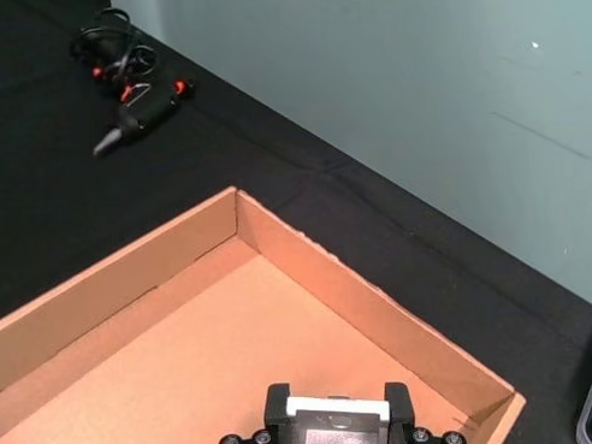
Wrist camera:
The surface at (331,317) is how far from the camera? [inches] 11.3 in
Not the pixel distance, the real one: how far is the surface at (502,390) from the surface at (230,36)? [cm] 78.0 cm
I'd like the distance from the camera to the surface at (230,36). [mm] 853 mm
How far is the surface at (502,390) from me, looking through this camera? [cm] 22.7 cm
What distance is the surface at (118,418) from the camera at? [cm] 23.1 cm
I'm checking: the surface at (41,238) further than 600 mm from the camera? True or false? false
